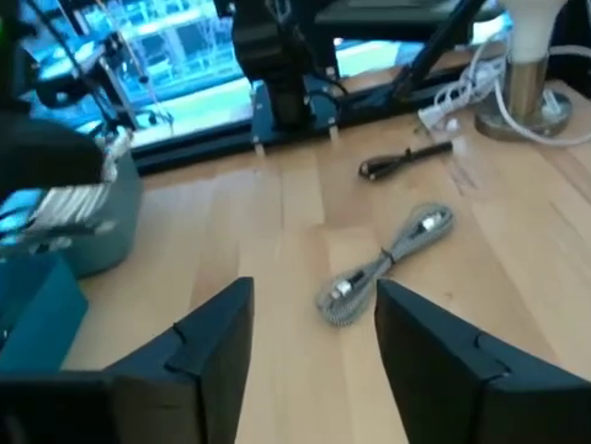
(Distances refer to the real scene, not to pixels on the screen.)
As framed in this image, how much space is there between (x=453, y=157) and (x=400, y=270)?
0.178 meters

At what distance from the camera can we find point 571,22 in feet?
1.585

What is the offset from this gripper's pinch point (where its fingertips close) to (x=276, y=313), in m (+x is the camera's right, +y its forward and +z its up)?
(-0.022, 0.242, -0.061)

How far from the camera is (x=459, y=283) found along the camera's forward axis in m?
0.332

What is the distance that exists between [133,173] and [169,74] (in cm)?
281.5

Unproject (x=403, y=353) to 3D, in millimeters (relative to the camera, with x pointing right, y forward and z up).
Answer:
(23, 86, -28)

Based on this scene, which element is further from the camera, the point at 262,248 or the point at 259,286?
the point at 262,248

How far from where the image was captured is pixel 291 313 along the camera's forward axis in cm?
34.8

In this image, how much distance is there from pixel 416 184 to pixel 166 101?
2.911 m

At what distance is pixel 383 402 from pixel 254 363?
0.344ft

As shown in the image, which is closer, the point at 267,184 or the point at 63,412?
the point at 63,412

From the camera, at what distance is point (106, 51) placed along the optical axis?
6.047 ft

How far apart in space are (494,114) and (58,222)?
49.6 centimetres

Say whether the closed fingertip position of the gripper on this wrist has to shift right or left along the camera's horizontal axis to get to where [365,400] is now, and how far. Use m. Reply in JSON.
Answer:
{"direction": "right", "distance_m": 0.044}

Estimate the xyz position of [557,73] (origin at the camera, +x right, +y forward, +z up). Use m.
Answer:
(0.333, 0.523, 0.189)

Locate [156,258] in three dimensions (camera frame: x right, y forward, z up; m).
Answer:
(-0.159, 0.449, -0.042)

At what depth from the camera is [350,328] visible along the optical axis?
324 millimetres

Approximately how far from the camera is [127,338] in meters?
0.370

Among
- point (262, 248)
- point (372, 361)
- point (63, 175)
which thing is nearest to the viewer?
point (63, 175)

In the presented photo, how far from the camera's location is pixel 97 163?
0.202 meters

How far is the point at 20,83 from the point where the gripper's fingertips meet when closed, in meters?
0.218

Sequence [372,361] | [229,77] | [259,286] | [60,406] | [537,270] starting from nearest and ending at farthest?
1. [60,406]
2. [372,361]
3. [537,270]
4. [259,286]
5. [229,77]

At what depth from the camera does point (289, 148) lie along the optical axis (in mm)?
560

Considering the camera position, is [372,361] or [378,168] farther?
[378,168]

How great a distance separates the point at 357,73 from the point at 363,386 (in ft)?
1.736

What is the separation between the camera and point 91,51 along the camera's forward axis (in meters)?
1.752

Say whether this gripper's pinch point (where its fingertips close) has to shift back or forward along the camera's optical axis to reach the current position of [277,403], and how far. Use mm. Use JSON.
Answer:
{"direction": "forward", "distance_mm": 180}
